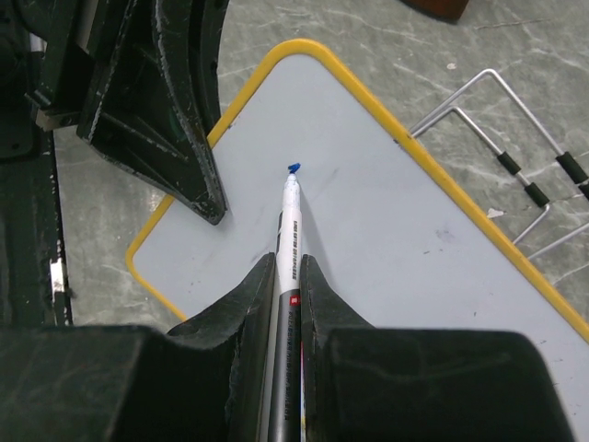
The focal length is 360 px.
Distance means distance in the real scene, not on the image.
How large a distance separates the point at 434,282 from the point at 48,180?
0.352 m

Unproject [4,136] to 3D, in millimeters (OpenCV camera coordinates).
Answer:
(-282, -78, 339)

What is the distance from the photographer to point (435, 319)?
0.188 m

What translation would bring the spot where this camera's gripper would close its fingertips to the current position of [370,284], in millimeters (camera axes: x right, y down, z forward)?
(42, 16, 43)

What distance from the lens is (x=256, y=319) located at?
8.9 centimetres

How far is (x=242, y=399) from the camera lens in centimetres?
7.1

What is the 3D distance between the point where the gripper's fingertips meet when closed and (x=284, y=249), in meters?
0.013

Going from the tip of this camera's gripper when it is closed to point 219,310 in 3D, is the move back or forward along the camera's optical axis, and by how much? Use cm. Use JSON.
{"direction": "back", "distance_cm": 5.9}

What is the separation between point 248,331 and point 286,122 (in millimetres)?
115

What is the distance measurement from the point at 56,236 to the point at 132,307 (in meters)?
0.097

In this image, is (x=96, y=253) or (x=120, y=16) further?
(x=96, y=253)

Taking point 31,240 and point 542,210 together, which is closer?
point 31,240

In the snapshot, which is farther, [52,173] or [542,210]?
[542,210]

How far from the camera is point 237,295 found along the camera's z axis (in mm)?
102

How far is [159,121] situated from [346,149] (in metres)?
0.097

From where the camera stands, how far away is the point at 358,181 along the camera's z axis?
0.171 m

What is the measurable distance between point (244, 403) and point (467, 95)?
429 mm

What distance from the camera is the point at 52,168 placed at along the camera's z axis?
1.125 feet

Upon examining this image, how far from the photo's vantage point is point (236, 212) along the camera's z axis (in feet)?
0.669

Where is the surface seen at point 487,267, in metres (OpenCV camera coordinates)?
(0.087, 0.023, 0.169)

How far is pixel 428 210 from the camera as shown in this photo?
16.7 cm

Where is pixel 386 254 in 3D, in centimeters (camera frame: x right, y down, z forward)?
(4.2, 1.8, 18.2)

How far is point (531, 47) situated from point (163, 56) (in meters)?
0.457

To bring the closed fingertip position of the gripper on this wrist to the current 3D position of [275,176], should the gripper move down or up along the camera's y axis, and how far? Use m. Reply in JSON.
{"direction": "up", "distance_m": 0.040}

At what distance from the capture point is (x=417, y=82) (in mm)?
405

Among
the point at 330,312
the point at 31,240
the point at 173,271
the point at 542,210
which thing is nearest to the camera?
the point at 330,312

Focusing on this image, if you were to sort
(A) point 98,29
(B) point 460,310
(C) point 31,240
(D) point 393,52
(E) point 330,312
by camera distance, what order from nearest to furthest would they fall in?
1. (E) point 330,312
2. (A) point 98,29
3. (B) point 460,310
4. (C) point 31,240
5. (D) point 393,52
